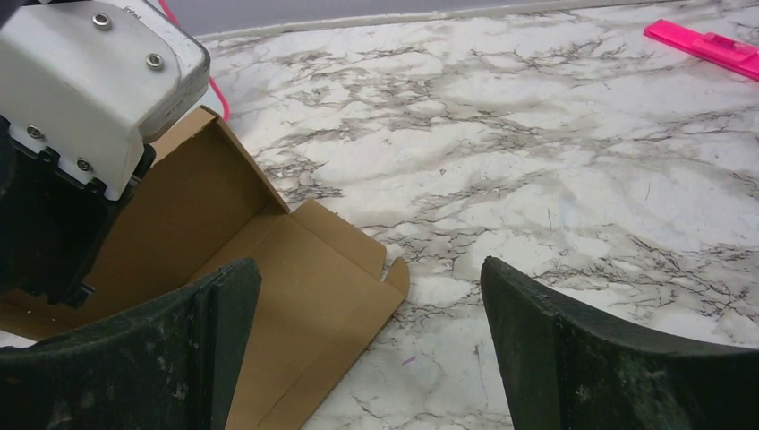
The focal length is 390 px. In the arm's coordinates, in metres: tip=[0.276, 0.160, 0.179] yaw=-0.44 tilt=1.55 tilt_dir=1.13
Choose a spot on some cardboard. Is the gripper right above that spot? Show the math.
Cardboard: at (207, 215)
Spot straight below the gripper: (433, 386)
Offset right in the picture ≈ -0.187 m
Offset up in the picture ≈ 0.146 m
Picture right, in the arm's axes = (cos(yaw), sin(yaw)) = (cos(-0.44), sin(-0.44)) = (0.905, -0.426)
Picture up, in the arm's axes = (-sin(yaw), cos(yaw)) = (0.426, 0.905)
Move = offset right × picture right + offset up × picture up = -0.187 × (0.905, -0.426) + 0.146 × (0.426, 0.905) = (-0.107, 0.212) m
Goal = tip + move = (0.276, 0.160) + (-0.107, 0.212) = (0.169, 0.372) m
Length of the move = √((-0.107)² + 0.212²) = 0.237 m
Lined up (within 0.02 m)? 0.237 ≥ 0.02, so no
